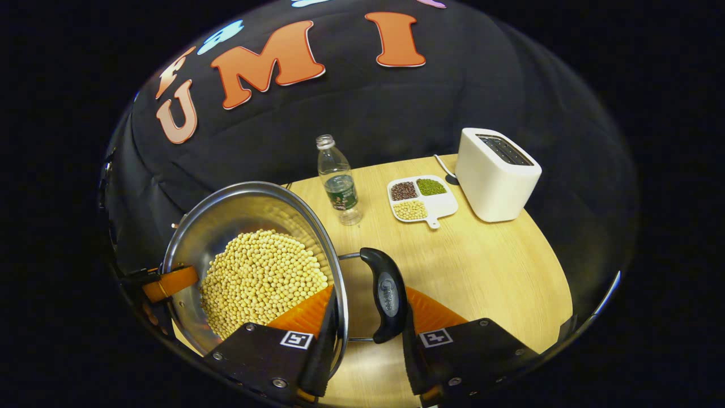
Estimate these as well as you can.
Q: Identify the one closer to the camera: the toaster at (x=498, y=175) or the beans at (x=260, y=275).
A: beans
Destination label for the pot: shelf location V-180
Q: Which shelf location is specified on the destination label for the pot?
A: The specified shelf location is V-180.
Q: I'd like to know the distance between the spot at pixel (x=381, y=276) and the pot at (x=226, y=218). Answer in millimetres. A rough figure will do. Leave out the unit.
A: 203
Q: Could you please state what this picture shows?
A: The picture shows a wide-angle view of a gripper at a metal pot filled with pale beans, with a plastic bottle, a divided white dish and a white appliance on a light wooden table.
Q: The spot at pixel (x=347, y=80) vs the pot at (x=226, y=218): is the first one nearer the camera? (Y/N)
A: N
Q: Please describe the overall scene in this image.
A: A gripper with orange fingers is positioned at the black handle of a metal pot containing many pale beans. Beyond it, a light wooden table holds a clear bottle, a white divided dish with small portions of beans, and a white toaster-like appliance. Colourful letters are attached to a dark cloth backdrop.
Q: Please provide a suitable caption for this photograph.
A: A gripper holds a metal pot of pale beans by its black handle at a wooden table.
